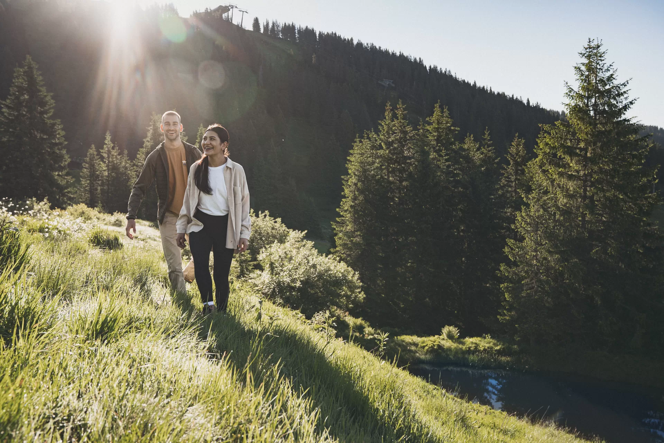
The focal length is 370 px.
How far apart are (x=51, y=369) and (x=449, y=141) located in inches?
1127

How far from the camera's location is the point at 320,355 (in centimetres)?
301

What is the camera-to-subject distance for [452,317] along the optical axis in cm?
2608

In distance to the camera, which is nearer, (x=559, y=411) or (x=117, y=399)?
(x=117, y=399)

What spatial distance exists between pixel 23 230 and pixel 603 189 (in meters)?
20.2

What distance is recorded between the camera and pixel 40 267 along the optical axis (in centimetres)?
302

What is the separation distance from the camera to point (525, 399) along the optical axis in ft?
42.4

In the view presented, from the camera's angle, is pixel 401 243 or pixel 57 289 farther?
pixel 401 243

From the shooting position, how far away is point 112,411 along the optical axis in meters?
1.33

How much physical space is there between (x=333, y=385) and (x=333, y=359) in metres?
0.49

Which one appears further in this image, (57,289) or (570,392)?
(570,392)

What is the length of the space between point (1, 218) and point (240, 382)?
3.60 metres

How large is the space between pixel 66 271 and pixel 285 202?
179 ft

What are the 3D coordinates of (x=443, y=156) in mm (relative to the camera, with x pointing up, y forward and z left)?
(4627, 26547, -8027)

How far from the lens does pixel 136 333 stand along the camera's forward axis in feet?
7.06

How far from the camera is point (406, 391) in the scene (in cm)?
334

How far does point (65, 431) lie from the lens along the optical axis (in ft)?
4.14

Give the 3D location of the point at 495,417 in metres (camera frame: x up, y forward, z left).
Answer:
(-4.61, 8.70, -3.85)

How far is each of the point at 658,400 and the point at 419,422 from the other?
17.2 metres

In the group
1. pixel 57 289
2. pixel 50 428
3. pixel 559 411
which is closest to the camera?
pixel 50 428

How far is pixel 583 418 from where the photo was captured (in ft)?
39.1

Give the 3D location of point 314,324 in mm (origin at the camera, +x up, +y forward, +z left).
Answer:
(-1651, 5957, 276)

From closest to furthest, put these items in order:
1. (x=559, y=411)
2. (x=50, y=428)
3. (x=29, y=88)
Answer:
(x=50, y=428) → (x=559, y=411) → (x=29, y=88)
